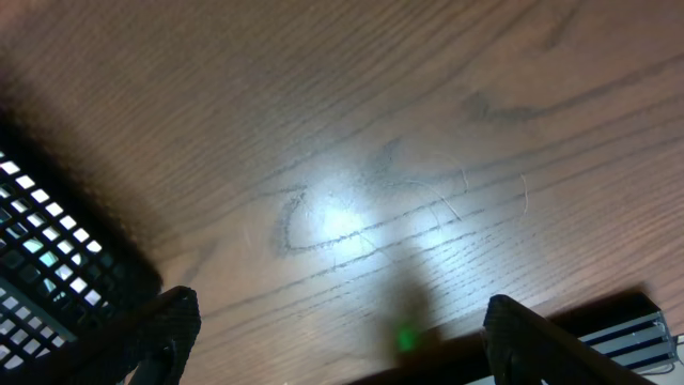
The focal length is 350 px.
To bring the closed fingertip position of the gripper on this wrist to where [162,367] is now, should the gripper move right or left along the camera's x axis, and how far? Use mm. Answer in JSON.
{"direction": "left", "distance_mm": 41}

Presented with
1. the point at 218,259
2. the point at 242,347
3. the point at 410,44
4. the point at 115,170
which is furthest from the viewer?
the point at 242,347

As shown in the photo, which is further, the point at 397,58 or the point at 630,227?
the point at 630,227

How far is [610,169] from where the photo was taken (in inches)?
8.92

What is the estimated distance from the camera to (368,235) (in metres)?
0.26

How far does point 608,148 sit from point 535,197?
0.171 feet

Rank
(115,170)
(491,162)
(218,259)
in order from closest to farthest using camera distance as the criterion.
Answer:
(491,162)
(115,170)
(218,259)

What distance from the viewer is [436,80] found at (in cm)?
21.1

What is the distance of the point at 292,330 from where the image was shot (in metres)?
0.31

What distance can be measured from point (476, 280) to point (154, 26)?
0.28 metres

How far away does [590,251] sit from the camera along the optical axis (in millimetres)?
254

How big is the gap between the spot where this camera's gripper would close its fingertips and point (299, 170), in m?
0.16

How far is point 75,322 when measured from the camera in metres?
0.21

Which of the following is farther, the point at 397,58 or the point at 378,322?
the point at 378,322

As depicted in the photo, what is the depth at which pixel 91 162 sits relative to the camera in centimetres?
25.0

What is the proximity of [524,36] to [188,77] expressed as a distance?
0.669ft

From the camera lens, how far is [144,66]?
21.9cm

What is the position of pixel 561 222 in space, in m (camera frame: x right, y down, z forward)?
(0.159, 0.023, 0.246)

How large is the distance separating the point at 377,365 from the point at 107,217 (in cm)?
26.3

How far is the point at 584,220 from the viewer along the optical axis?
9.59 inches

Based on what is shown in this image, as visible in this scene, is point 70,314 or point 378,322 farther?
point 378,322

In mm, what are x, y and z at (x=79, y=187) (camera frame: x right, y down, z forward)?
(-196, -2, 259)

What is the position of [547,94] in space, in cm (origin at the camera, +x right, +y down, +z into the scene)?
(12.7, -5.9, 21.0)

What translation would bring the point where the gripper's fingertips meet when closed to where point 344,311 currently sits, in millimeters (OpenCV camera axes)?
(5, 68, 199)

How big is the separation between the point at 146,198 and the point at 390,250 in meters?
0.19

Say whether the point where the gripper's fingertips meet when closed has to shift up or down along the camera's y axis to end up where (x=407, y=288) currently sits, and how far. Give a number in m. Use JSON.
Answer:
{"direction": "down", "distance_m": 0.043}

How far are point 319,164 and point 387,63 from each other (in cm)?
7.8
